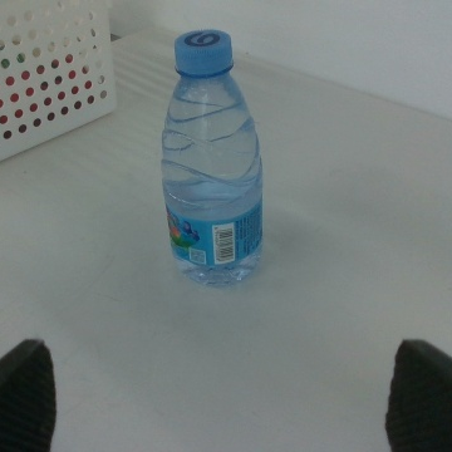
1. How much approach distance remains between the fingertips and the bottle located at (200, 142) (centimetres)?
21.3 cm.
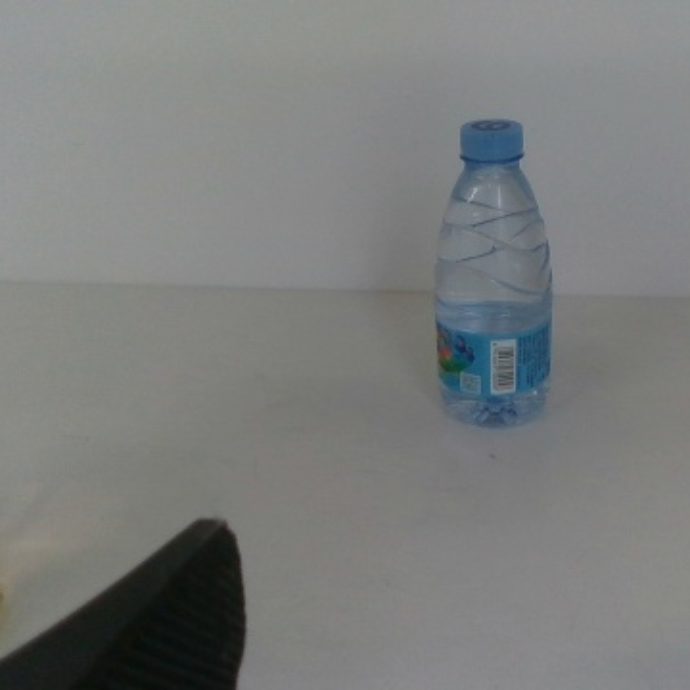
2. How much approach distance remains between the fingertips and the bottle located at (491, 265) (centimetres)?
33.9 cm.
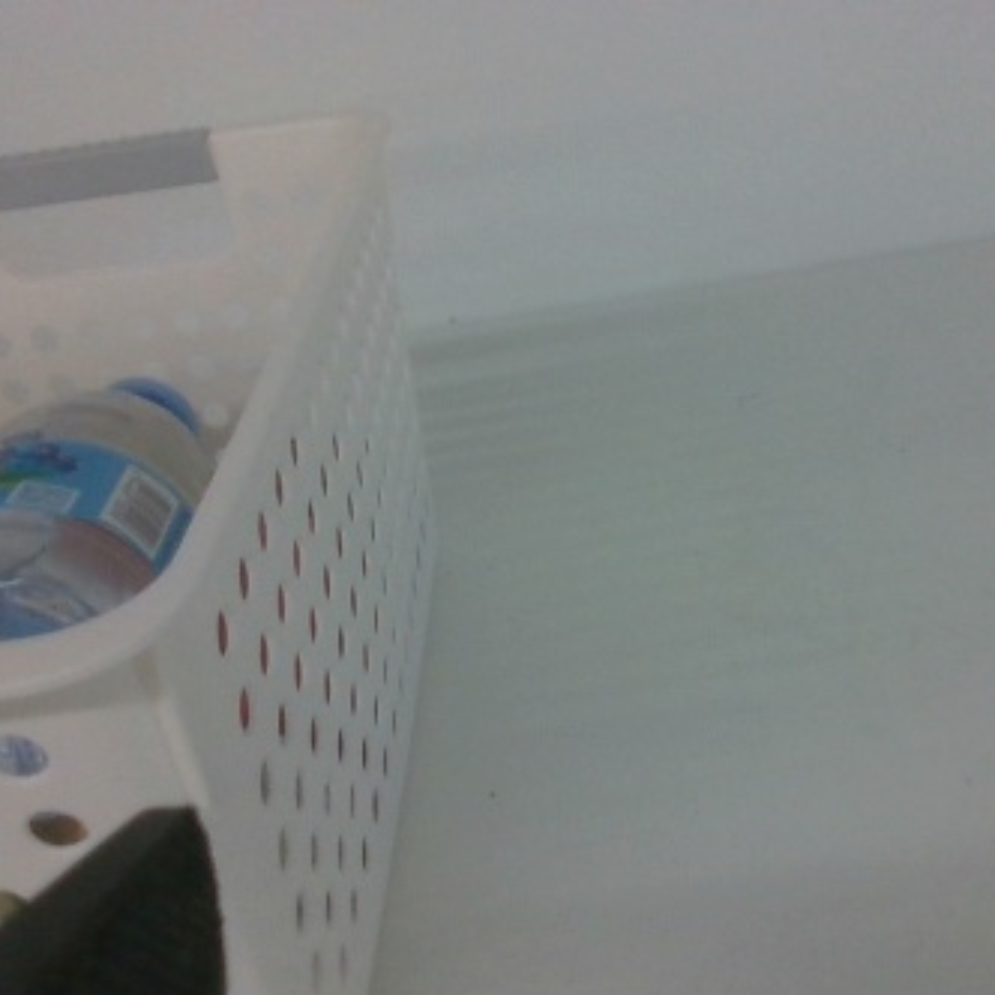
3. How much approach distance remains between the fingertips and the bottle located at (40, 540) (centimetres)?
19.0 cm.
